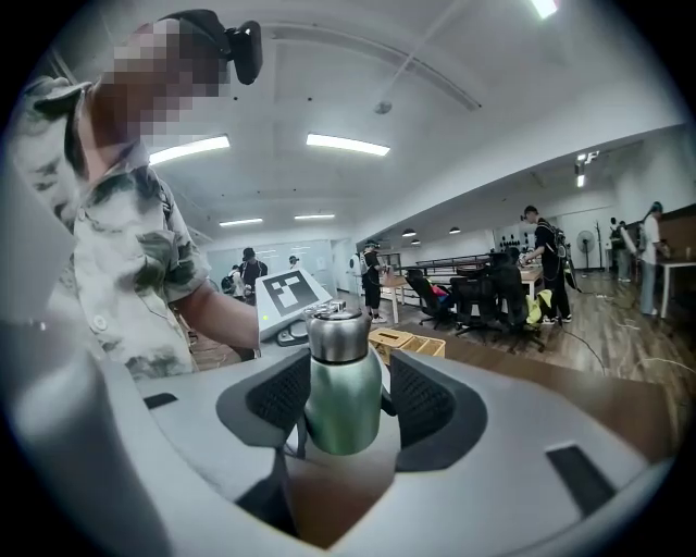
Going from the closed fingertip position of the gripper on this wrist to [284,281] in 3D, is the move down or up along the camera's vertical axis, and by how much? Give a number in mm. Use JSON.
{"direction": "up", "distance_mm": 40}

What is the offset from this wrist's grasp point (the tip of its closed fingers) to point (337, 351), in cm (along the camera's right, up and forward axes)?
(-0.2, -0.6, 0.4)

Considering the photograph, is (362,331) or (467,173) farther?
(467,173)

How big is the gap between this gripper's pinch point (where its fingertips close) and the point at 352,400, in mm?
48

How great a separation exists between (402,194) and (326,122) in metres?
2.362

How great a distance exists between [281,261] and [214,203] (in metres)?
2.832

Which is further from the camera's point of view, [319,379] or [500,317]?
[500,317]

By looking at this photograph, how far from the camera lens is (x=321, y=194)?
5050 mm

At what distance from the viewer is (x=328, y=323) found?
113 millimetres

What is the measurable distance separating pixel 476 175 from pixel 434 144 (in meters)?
1.101

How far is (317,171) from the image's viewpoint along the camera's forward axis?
3.737 m

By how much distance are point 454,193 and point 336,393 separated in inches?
135.87

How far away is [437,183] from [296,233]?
4.518 m

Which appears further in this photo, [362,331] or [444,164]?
[444,164]

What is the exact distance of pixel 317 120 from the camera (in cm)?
215.6

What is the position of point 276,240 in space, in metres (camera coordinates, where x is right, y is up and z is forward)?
(-2.499, 0.999, 5.227)

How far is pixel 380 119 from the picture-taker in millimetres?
2197

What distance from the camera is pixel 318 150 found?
9.766ft

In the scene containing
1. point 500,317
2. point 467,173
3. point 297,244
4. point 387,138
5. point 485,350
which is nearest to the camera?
point 485,350

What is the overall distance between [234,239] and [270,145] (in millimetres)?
3423

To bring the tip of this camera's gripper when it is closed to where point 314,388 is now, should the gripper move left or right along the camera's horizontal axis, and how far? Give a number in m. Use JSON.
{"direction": "left", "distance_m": 0.021}

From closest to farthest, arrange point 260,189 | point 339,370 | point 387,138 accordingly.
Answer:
point 339,370 → point 387,138 → point 260,189

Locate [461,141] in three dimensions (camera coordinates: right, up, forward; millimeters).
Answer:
(1905, 2212, 2065)

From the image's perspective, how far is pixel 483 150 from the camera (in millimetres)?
1824

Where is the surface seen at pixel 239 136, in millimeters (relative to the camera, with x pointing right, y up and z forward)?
(-1959, 2367, 2079)

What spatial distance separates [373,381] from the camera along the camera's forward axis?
0.114 metres

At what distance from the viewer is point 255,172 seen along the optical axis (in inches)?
126.86
